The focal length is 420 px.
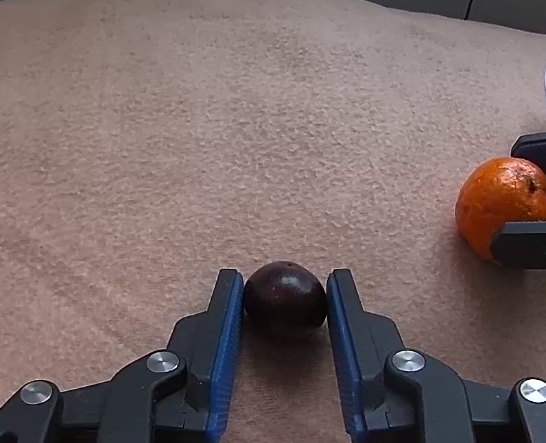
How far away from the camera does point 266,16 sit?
8.36 inches

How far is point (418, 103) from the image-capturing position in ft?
0.638

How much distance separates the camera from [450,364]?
0.125 m

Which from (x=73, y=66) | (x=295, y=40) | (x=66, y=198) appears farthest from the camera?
(x=295, y=40)

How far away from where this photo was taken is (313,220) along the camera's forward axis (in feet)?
0.487

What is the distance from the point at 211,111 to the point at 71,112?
0.060 m

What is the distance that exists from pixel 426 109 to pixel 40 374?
0.196m

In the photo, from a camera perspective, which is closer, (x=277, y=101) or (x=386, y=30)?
(x=277, y=101)

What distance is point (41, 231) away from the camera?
0.128 m

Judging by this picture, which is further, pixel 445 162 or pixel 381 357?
pixel 445 162

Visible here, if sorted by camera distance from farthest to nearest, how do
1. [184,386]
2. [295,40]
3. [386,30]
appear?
[386,30]
[295,40]
[184,386]

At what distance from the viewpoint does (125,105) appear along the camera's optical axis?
0.164 metres

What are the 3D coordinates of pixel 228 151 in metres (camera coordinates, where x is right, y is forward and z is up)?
(-0.017, 0.159, 0.026)

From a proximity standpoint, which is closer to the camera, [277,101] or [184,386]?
[184,386]

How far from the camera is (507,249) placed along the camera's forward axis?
4.87 inches

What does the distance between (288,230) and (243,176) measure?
0.027 metres

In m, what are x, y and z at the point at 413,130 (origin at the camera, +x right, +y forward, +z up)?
(0.064, 0.181, 0.040)

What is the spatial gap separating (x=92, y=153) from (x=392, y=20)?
0.197m

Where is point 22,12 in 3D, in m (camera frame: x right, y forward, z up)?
(-0.148, 0.191, 0.117)

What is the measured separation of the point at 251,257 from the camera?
5.39 inches

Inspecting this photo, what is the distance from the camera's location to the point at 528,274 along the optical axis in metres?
0.148

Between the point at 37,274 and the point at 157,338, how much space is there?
45 mm

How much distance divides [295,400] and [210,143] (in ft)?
0.323
